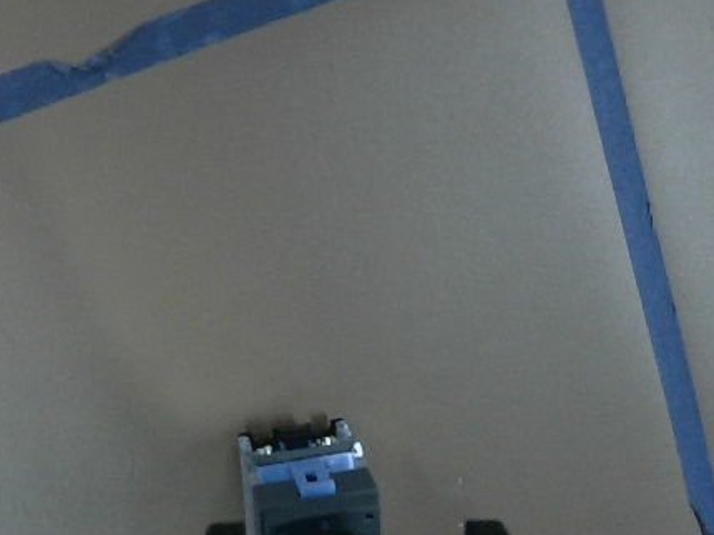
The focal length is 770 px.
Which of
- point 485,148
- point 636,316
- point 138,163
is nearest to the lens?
point 138,163

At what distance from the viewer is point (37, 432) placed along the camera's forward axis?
194 millimetres

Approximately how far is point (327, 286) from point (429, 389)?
1.70 inches

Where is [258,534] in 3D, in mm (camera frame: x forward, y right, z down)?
(185, -24, 65)

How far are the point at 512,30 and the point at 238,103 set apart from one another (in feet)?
0.25

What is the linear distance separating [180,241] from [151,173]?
0.061ft

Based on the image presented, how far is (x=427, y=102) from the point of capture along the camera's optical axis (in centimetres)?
20.5

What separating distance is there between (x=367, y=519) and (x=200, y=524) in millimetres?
57

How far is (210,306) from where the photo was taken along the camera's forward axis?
0.20 metres

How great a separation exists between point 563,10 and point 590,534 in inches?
6.17

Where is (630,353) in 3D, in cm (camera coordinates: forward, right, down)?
(23.5, 8.1, 2.6)

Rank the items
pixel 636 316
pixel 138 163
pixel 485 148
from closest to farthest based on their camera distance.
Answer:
pixel 138 163 → pixel 485 148 → pixel 636 316

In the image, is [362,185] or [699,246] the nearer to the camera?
[362,185]

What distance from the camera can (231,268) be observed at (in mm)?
200

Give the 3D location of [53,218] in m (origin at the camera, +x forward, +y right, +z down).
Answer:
(0.186, -0.075, -0.012)

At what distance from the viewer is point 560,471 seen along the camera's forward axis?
23.7 cm

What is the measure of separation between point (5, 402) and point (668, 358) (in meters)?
0.19

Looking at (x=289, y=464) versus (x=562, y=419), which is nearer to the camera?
(x=289, y=464)

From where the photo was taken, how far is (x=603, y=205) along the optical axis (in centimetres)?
22.4

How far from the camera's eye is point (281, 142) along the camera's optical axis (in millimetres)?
197

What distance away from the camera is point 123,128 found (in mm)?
187

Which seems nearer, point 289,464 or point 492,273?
point 289,464

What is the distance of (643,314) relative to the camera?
0.23 metres
